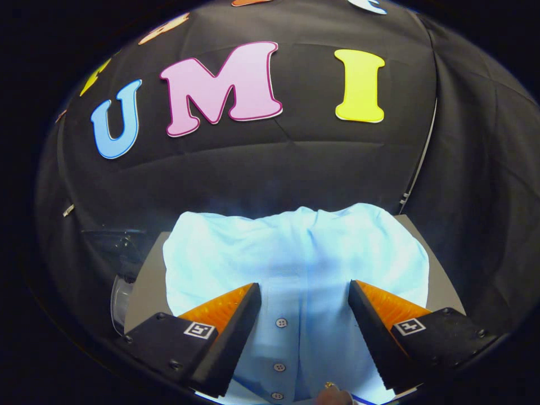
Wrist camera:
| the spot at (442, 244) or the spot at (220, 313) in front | The spot at (220, 313) |
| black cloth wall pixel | (289, 169) |
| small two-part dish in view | Nope |
